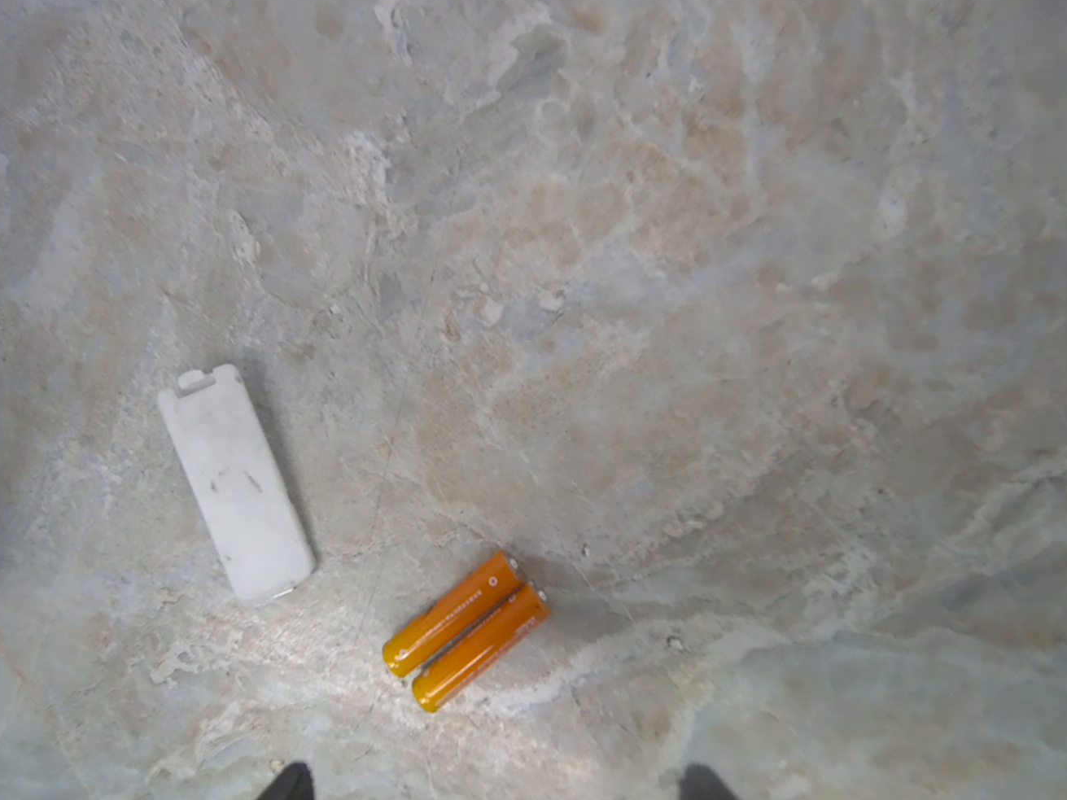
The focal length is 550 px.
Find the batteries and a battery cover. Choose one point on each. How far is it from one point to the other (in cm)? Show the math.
Batteries: at (467, 627), depth: about 14.6 cm
Battery cover: at (235, 485), depth: about 15.2 cm
Offset in the image plane: about 7.4 cm
Depth offset = 15.2 - 14.6 = 0.6 cm
Straight-line distance = sqrt(offset in the image plane^2 + depth offset^2) = sqrt(7.4^2 + 0.6^2) = 7.4 cm
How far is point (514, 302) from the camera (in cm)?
14.8
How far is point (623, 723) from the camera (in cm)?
15.0
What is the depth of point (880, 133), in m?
0.135
